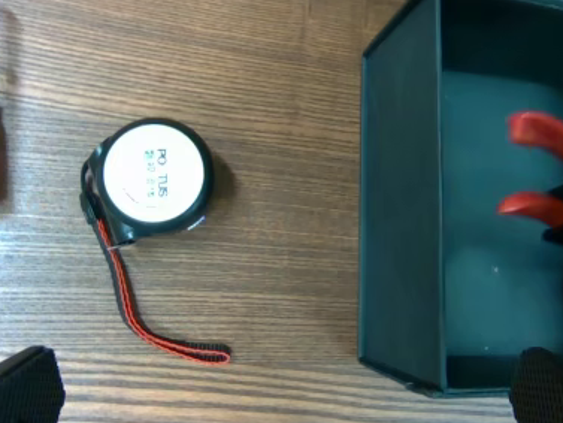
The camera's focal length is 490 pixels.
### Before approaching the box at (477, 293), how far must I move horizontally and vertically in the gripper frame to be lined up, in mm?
111 mm right; 104 mm down

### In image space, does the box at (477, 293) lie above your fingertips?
yes

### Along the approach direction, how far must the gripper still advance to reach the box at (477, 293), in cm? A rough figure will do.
around 16 cm

